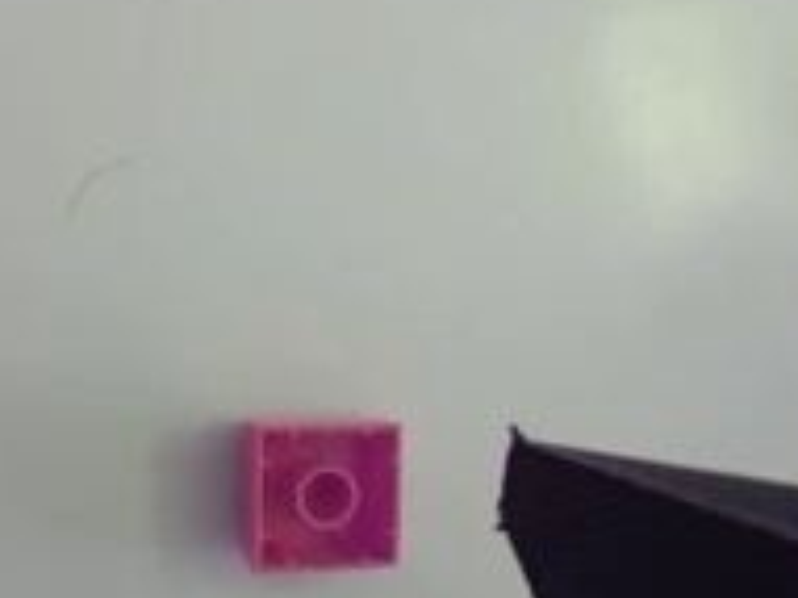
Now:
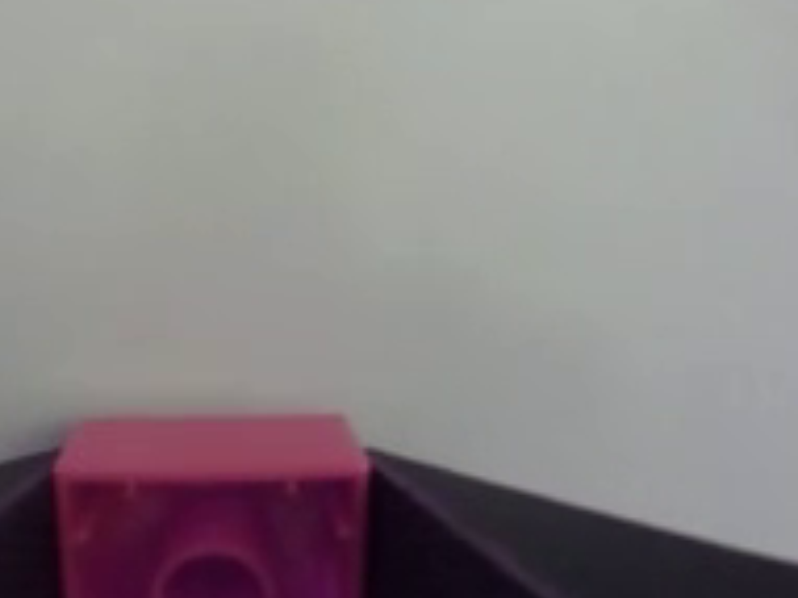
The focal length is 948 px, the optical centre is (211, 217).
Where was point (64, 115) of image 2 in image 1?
[240, 247]
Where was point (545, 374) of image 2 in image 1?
[465, 412]
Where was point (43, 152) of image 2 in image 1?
[227, 264]
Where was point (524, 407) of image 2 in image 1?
[453, 428]
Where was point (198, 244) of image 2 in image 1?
[300, 323]
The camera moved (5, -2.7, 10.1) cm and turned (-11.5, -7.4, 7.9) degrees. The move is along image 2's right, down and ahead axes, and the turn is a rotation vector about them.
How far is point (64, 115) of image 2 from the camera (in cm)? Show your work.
Match in image 1: (240, 247)
Lens distortion: small
With the camera's turn undone = (240, 247) rotated by (11.5, 7.4, -7.9) degrees = (356, 42)
Shift in x = 356 - 64 = 292 px
Pixels from centre = 356 - 211 = 145 px
Depth = (focal length × move right - pixels from centre × move ahead) / shift = (948 × 5 - 145 × 10.1) / 292 = (4740 - 1464.5) / 292 = 3275.5 / 292 = 11.2 cm
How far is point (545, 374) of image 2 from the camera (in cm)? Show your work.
Match in image 1: (465, 412)
Lens distortion: too large to triangulate
Estimated depth ≈ 11.3 cm
